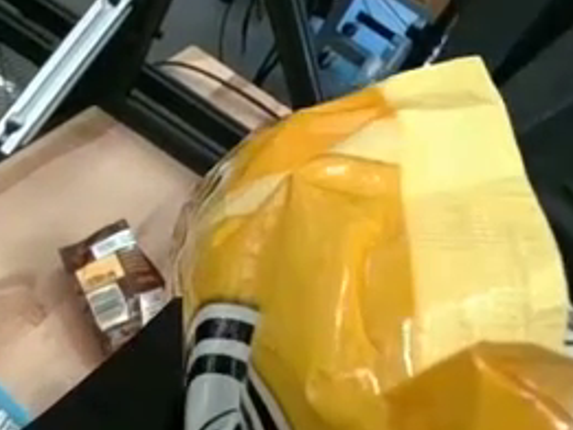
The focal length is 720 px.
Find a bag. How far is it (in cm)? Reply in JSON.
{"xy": [398, 341], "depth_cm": 6.0}
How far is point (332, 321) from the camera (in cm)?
6.2
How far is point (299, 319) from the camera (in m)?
0.065
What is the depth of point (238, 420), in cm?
6.6
